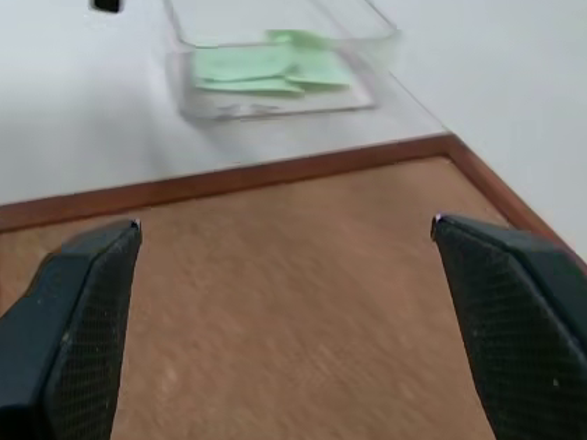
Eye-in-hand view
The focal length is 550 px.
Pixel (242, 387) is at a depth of 8.5 in.
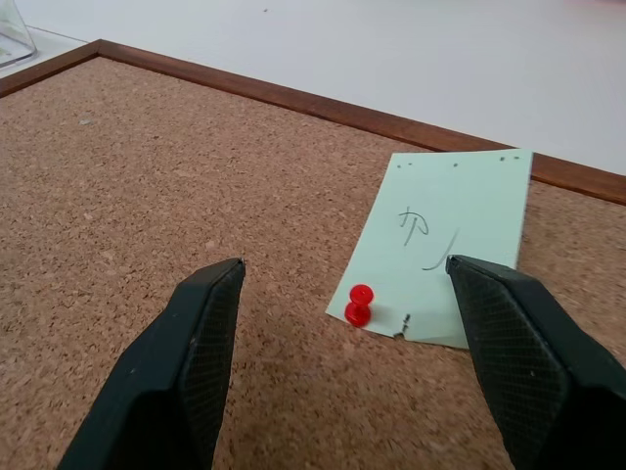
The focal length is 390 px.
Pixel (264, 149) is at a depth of 7.0 in.
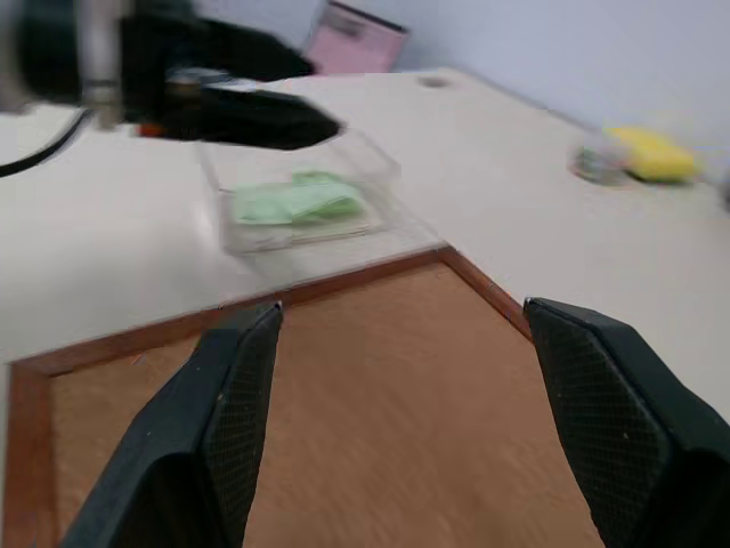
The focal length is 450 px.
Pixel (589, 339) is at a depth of 2.9 in.
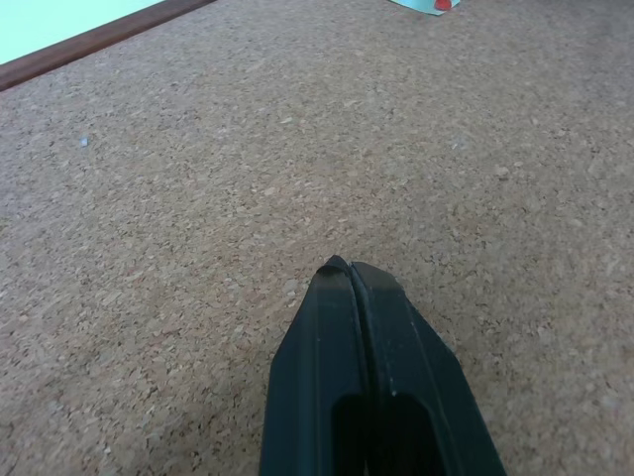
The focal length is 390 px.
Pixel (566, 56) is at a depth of 6.4 in.
